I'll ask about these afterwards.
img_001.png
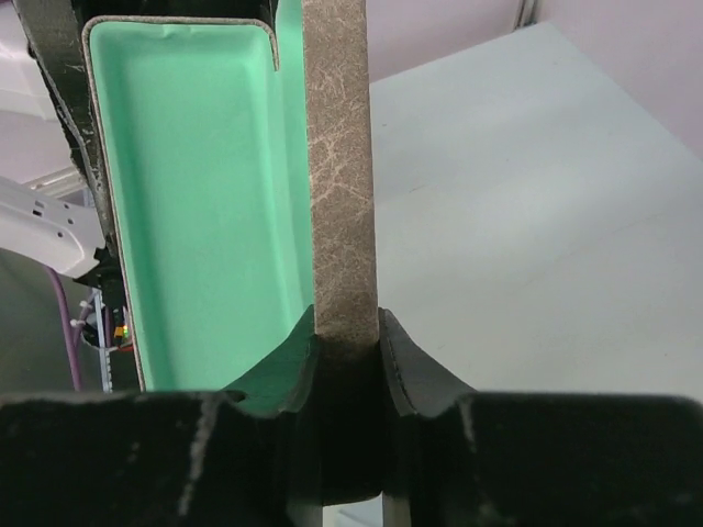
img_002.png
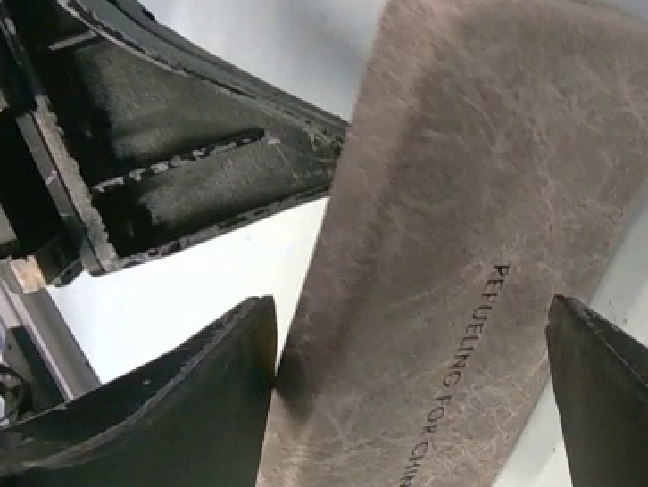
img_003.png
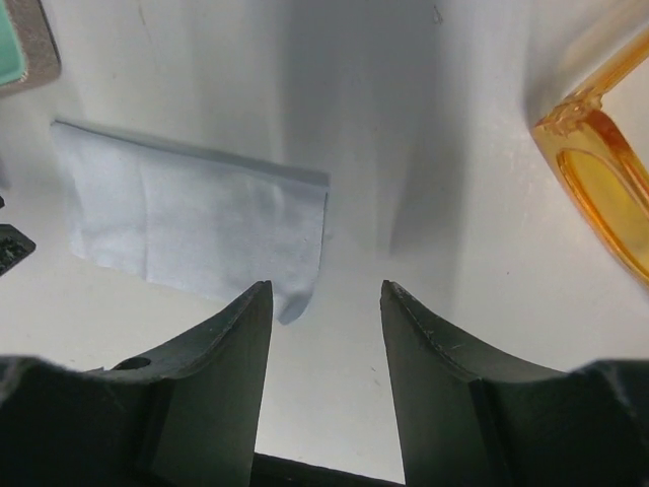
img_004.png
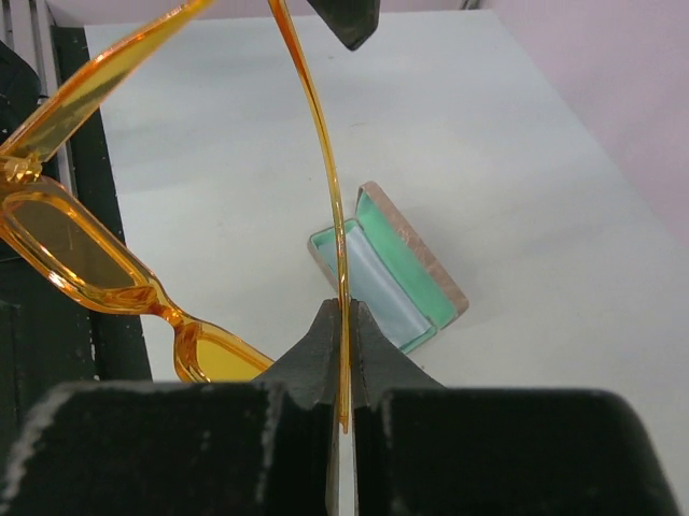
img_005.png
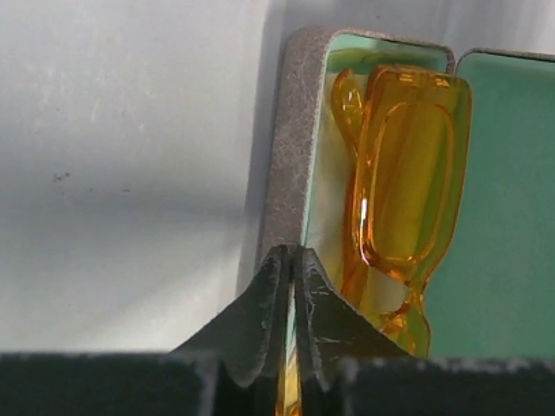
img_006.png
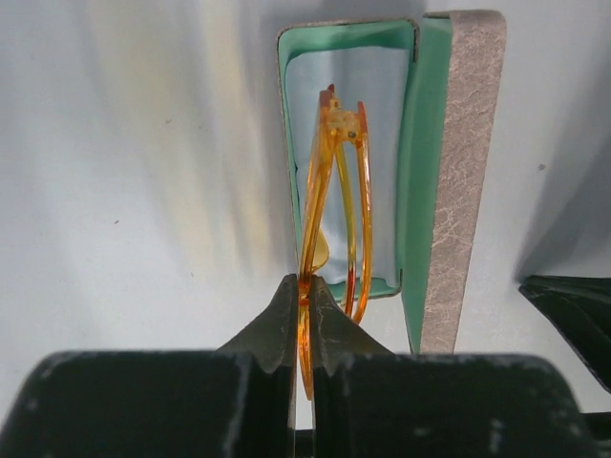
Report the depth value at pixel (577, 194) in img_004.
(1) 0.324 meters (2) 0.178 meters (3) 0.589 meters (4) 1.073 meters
(3)
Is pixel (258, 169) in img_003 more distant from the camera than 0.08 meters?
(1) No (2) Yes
(2)
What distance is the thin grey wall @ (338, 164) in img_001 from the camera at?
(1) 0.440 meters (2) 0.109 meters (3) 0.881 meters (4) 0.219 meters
(2)
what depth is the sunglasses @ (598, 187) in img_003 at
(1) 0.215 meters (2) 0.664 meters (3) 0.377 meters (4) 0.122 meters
(4)
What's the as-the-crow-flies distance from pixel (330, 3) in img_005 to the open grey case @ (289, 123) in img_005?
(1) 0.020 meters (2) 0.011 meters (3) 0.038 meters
(3)
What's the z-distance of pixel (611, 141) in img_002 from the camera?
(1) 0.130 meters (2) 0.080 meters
(1)
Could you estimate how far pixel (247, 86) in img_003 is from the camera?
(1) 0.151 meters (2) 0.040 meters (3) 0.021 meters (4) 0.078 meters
(1)
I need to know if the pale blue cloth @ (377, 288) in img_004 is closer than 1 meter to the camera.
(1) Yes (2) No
(1)
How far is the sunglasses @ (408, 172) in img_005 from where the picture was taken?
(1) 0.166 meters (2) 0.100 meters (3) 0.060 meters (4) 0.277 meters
(1)
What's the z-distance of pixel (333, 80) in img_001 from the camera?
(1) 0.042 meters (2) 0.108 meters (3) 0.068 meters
(2)
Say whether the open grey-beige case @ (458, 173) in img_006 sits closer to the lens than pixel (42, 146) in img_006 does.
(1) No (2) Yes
(2)
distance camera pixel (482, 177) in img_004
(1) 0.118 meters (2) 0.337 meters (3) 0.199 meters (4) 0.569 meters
(4)
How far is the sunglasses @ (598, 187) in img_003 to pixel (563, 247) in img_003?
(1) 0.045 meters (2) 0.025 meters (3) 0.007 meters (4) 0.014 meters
(2)
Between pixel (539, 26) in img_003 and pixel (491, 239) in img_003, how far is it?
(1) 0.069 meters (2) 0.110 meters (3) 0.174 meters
(1)
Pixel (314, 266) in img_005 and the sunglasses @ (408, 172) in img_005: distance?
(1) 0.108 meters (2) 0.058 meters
(2)
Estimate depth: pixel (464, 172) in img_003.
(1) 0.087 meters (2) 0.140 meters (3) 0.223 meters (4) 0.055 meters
(2)
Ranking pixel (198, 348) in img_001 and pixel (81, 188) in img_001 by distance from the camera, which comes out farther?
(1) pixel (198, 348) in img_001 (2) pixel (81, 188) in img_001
(2)
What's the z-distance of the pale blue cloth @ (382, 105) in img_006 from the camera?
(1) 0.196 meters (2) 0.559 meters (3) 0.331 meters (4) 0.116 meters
(1)
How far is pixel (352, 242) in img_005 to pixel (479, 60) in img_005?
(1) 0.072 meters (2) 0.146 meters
(1)
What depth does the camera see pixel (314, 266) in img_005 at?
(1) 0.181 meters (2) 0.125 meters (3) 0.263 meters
(2)
